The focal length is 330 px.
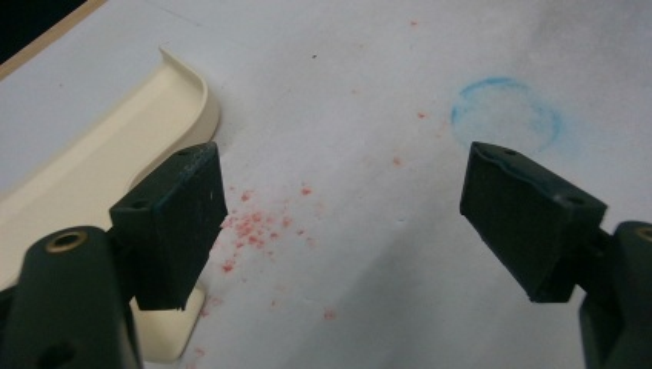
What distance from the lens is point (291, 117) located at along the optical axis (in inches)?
7.44

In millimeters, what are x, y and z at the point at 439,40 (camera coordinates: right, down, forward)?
(65, -81, 188)

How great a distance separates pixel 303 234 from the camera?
151 millimetres

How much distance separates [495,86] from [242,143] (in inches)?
5.35

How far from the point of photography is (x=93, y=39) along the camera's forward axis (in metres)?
0.305

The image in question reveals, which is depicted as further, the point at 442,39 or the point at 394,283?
the point at 442,39

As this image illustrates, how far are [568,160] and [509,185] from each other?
77mm

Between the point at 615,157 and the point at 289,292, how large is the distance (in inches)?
5.62

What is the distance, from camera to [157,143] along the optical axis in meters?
0.207

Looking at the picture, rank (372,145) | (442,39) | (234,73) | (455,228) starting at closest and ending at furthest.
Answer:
(455,228)
(372,145)
(442,39)
(234,73)

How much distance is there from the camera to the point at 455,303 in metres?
0.122

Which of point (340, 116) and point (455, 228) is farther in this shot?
point (340, 116)

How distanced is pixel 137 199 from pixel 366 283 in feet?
0.299

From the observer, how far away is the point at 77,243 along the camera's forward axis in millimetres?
69

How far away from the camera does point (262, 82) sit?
0.211 m

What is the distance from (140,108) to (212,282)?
146mm

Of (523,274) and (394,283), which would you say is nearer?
(523,274)

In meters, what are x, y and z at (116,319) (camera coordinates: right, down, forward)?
(-0.033, 0.022, 0.053)

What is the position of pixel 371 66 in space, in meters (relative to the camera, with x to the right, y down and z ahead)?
(0.027, -0.067, 0.192)

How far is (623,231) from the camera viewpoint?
0.068 m

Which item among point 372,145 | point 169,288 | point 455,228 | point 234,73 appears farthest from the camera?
point 234,73

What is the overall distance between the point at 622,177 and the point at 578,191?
3.17 inches

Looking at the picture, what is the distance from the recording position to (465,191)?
101 millimetres
